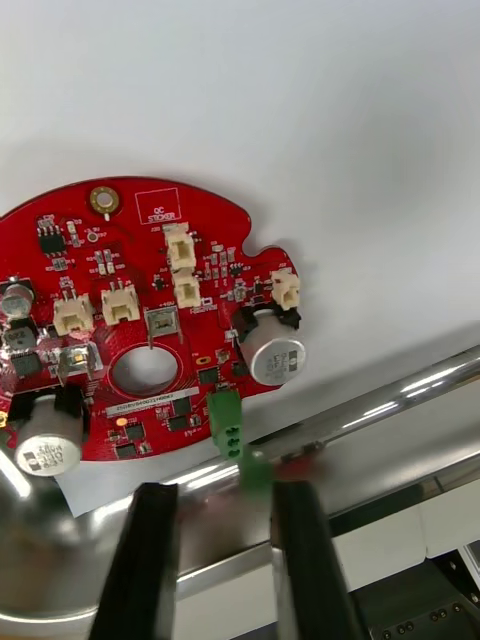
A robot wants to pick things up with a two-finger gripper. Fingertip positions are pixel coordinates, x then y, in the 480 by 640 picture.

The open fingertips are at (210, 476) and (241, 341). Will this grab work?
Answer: No

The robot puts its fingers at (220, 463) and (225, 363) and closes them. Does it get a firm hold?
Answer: No

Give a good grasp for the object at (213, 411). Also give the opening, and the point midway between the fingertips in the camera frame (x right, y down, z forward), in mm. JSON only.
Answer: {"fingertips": [[172, 421], [271, 414]], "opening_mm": 32, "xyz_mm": [-2, 34, 124]}

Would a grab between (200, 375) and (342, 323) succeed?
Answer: Yes

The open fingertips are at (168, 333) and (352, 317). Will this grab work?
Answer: Yes

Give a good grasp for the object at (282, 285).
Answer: [[196, 329], [329, 317]]

